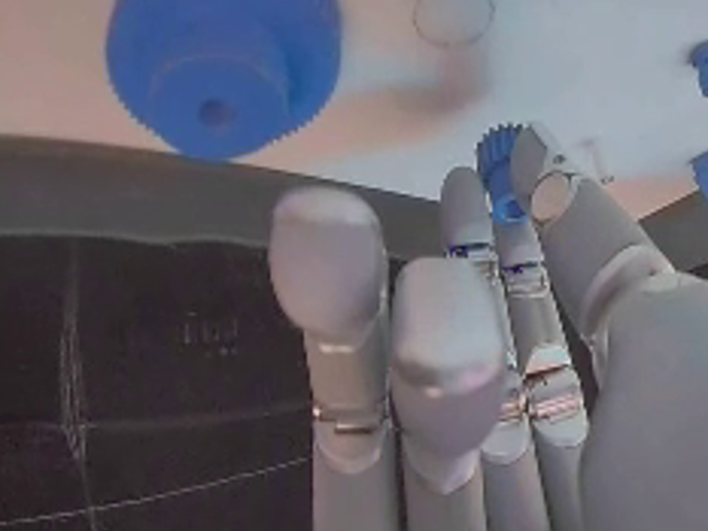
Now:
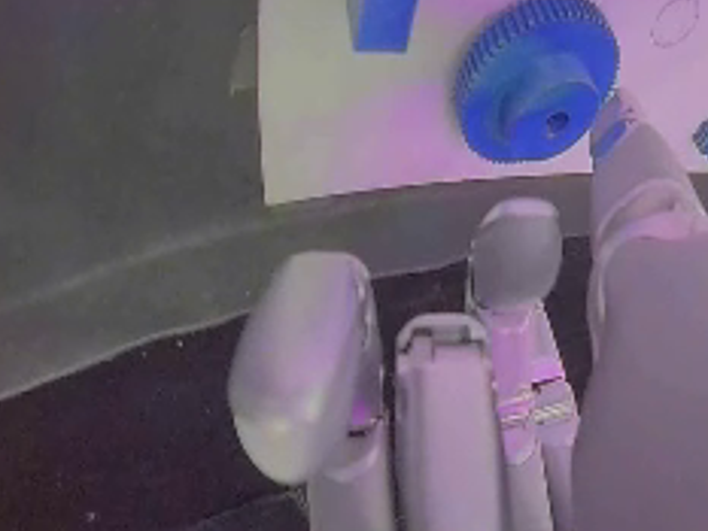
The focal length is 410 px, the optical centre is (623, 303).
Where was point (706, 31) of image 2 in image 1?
[513, 48]
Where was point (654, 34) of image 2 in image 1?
[428, 28]
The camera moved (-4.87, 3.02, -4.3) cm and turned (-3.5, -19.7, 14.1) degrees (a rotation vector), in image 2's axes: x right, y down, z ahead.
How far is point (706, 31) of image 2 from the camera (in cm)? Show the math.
In image 1: (513, 48)
Lens distortion: too large to triangulate
Depth by eye: about 17.2 cm
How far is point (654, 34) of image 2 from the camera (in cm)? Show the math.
In image 1: (428, 28)
Lens distortion: too large to triangulate
Depth by eye: about 15.9 cm
